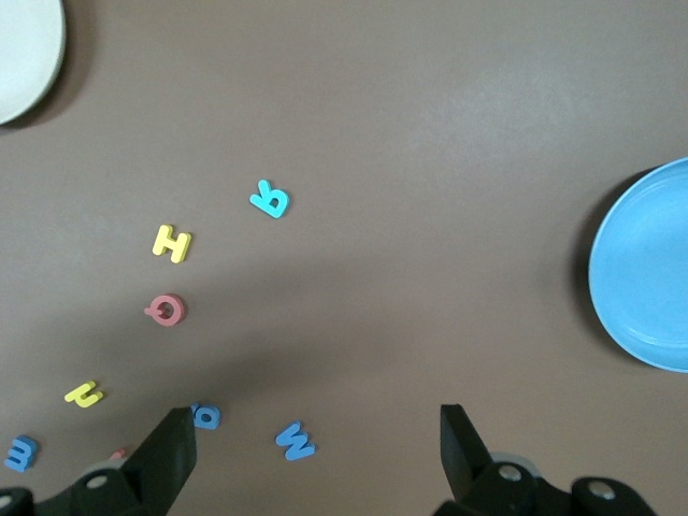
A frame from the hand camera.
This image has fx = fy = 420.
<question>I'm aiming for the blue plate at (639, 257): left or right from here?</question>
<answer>right</answer>
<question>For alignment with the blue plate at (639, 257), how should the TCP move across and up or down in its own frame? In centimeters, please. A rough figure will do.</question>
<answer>29cm right, then 4cm up</answer>
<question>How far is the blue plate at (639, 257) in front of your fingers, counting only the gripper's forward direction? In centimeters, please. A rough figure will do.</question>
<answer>approximately 23cm</answer>
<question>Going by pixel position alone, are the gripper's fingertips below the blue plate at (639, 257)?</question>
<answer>yes</answer>
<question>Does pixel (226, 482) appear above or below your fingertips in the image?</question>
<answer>below</answer>
